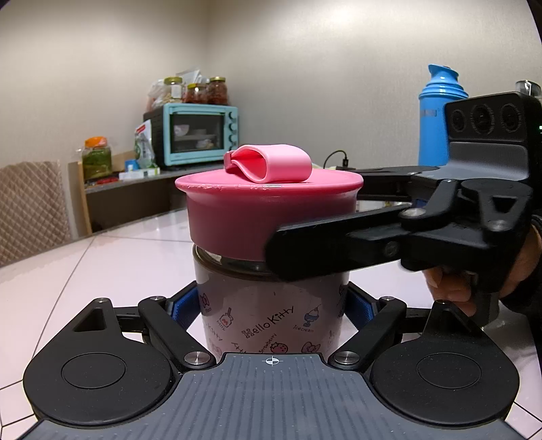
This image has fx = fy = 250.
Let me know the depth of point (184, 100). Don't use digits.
Forty-two inches
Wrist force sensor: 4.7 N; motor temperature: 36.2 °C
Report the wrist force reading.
4.7 N
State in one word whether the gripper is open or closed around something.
Closed
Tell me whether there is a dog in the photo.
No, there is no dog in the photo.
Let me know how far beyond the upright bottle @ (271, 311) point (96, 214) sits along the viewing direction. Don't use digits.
Thirty-four inches
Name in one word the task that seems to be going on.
Grasping
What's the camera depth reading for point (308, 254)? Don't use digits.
Three inches
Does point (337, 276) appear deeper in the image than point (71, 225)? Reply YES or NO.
NO
